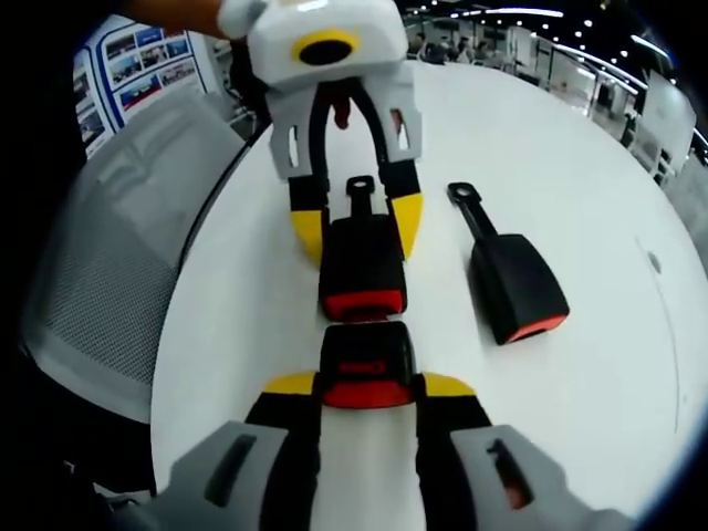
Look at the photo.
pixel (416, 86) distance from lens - 19 inches
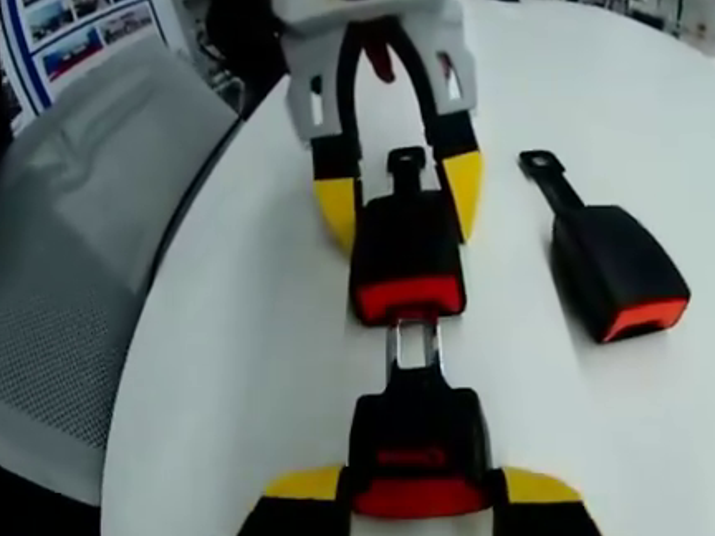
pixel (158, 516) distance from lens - 5 inches
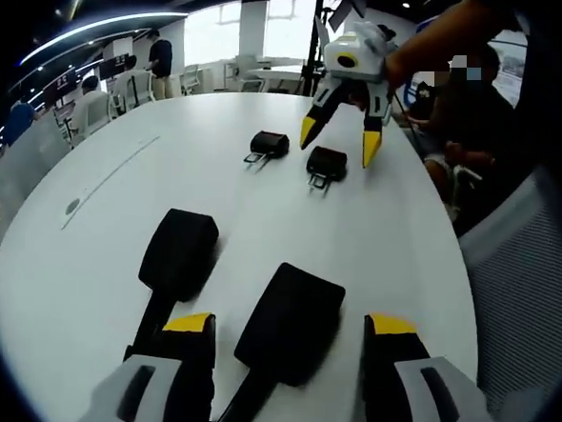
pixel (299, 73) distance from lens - 59 inches
